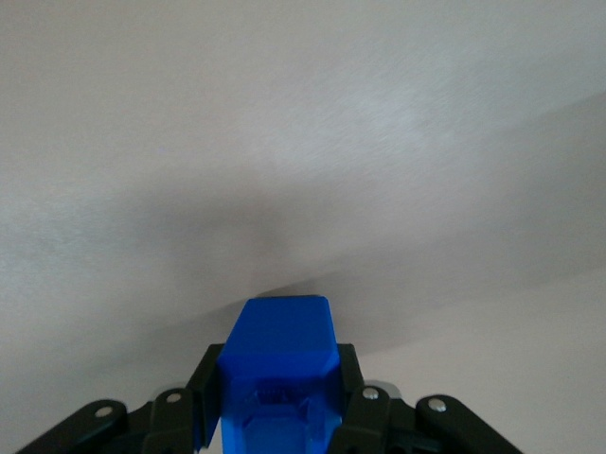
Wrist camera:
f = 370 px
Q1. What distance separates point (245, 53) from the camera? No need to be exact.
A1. Roughly 19 cm.

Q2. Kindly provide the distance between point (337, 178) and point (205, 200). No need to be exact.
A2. Roughly 7 cm.

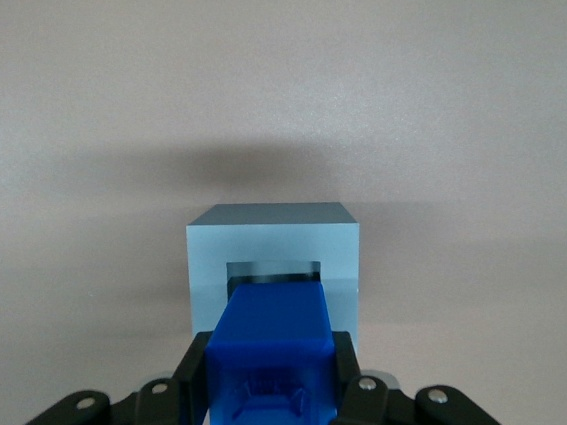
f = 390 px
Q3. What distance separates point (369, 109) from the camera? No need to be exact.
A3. Roughly 27 cm.

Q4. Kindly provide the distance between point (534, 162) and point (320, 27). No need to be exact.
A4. Roughly 18 cm.

